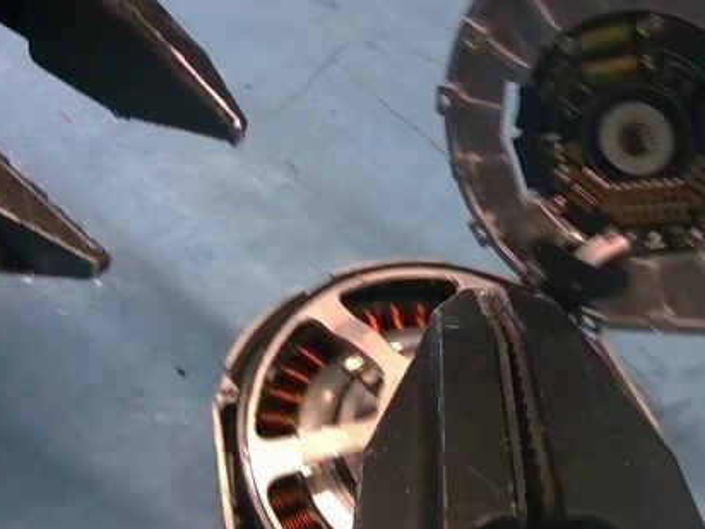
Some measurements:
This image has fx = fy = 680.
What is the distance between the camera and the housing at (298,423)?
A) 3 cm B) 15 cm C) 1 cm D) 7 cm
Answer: B)
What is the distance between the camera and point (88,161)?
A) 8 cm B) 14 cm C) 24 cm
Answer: C)
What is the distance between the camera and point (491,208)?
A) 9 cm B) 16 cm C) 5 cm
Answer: B)
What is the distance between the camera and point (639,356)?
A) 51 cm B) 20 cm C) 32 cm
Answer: B)
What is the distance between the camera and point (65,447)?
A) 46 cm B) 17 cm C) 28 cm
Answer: B)
